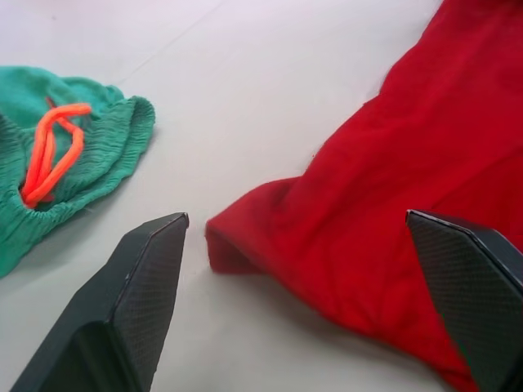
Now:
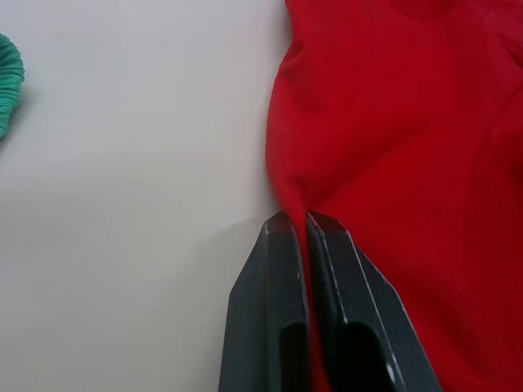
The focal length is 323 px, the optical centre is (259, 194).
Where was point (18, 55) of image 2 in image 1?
[153, 110]
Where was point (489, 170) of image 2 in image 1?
[421, 162]
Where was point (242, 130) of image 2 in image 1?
[269, 144]
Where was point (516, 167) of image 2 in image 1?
[440, 161]
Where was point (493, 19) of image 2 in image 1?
[451, 68]
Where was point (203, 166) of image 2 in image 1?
[245, 163]
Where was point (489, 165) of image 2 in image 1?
[422, 160]
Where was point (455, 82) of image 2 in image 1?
[413, 111]
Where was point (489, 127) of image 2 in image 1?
[428, 138]
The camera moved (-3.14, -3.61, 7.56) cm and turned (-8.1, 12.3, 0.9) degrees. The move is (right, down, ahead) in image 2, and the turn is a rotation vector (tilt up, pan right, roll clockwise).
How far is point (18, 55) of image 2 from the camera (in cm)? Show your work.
Match in image 1: (153, 110)
Lens distortion: small
With the camera's turn undone = (153, 110) rotated by (8.1, -12.3, -0.9) degrees = (59, 49)
Parallax in x = 59 - 18 = 41 px
Pixels from centre = 59 - 259 = -200 px
Depth = (focal length × move right - pixels from centre × move ahead) / parallax = (323 × (-3.14) - (-200) × 7.56) / 41 = (-1014.22 - (-1512)) / 41 = 497.78 / 41 = 12.1 cm
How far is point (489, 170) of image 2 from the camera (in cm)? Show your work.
Match in image 1: (421, 162)
Lens distortion: too large to triangulate
Estimated depth ≈ 11.2 cm
